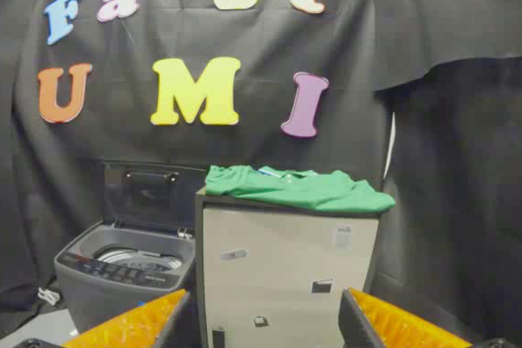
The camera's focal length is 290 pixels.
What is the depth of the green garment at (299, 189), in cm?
59.4
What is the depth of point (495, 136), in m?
0.551
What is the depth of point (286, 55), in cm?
109.9
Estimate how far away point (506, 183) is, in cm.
52.7
